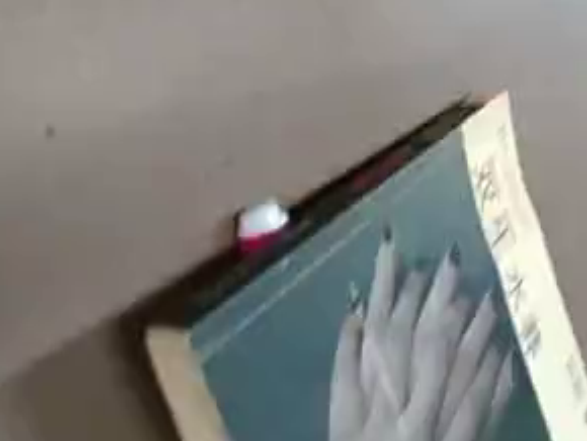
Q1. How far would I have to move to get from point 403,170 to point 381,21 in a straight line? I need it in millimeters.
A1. Approx. 68 millimeters.

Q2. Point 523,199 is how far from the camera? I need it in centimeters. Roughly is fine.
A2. Approx. 33 centimeters.

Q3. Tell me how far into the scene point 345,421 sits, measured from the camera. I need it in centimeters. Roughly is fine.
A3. Approx. 21 centimeters.

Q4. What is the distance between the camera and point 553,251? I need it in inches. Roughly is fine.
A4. Approx. 15 inches.

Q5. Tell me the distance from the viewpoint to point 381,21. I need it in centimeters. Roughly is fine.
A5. Approx. 29 centimeters.

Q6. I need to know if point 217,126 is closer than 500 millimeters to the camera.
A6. Yes.

